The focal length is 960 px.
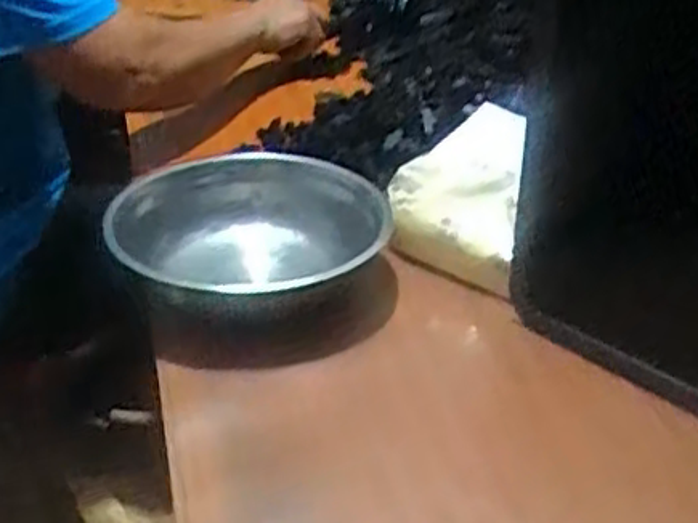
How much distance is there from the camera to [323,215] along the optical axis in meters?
0.78

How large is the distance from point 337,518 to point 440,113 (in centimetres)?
50.8

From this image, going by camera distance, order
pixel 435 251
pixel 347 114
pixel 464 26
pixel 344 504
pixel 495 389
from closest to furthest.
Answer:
1. pixel 344 504
2. pixel 495 389
3. pixel 435 251
4. pixel 347 114
5. pixel 464 26

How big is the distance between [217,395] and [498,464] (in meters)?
0.18

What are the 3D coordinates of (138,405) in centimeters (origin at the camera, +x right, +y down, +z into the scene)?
(-29.9, 20.4, 135.7)

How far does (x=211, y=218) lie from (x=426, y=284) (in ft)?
0.61

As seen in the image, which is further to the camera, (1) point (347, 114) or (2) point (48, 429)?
(2) point (48, 429)

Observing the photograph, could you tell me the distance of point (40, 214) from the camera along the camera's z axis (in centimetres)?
99.3

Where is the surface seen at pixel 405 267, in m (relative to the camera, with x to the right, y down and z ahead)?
(0.044, 0.004, 0.750)

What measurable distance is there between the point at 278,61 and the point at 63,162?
30.4 cm

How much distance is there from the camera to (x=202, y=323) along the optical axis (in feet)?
2.14

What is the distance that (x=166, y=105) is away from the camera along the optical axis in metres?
0.97

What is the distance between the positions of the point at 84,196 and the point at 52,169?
0.237 feet

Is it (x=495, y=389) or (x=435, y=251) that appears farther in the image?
(x=435, y=251)

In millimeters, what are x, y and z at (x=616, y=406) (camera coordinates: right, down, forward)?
(177, 96, 631)

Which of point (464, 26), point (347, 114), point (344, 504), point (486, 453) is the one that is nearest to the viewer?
point (344, 504)

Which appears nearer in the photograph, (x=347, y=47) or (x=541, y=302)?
(x=541, y=302)

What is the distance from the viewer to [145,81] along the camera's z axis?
35.34 inches

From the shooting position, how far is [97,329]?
113.2 cm

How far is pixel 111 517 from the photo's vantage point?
3.475 ft

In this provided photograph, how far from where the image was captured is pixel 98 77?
0.91m

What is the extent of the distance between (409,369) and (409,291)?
0.318ft

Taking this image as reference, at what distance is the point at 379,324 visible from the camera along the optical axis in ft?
2.24
